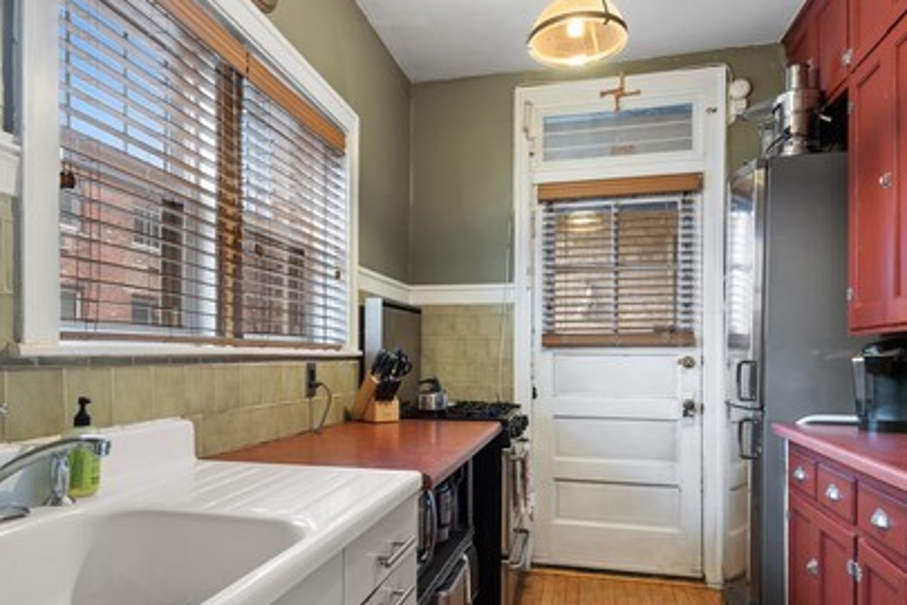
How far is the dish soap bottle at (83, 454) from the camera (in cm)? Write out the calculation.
Edge pixels: (84, 396), (84, 497)
Real size ≈ 18.0 cm
Size in pixels = 497 − 396 = 101 px
Focal length ≈ 640 px
Distance from the camera = focal length × real size ÷ size in pixels = 640 × 18.0 ÷ 101 = 114.1 cm
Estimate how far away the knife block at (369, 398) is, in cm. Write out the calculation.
Edge pixels: (350, 409), (400, 409)
Real size ≈ 22.0 cm
Size in pixels = 400 − 350 = 50 px
Distance from the camera = focal length × real size ÷ size in pixels = 640 × 22.0 ÷ 50 = 281.6 cm
